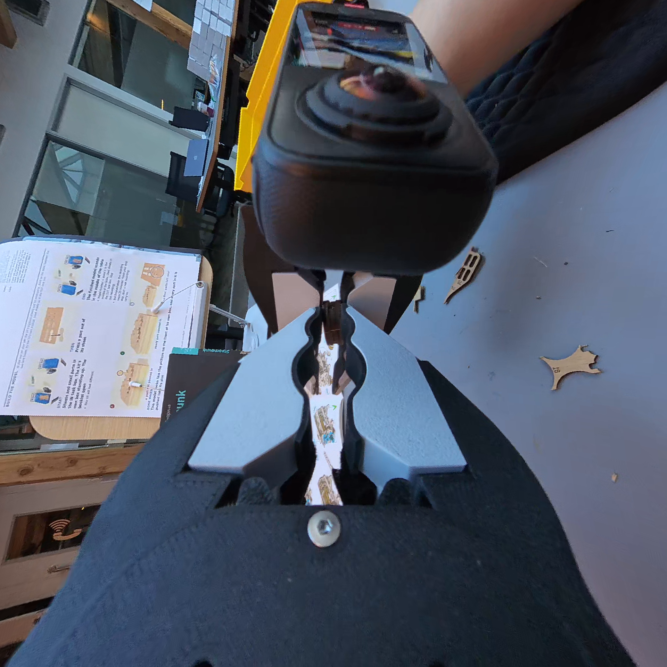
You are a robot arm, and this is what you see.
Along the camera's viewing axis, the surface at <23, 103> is 341 centimeters out.
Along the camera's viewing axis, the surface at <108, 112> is 399 centimeters out.
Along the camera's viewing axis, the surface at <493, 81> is 21 centimeters out.
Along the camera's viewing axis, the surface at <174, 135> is 448 centimeters out.
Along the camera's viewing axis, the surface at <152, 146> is 424 centimeters out.
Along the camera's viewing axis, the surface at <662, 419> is 13 centimeters out.
